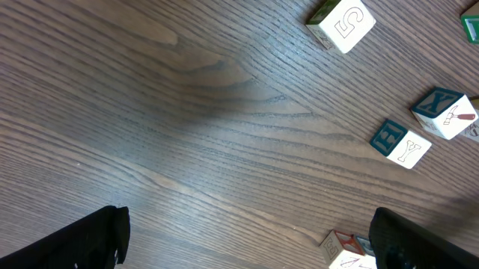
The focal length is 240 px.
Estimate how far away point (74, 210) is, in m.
0.240
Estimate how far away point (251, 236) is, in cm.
27.8
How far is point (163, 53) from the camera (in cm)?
19.0
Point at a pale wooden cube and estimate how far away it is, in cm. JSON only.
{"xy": [444, 113], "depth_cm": 20.3}
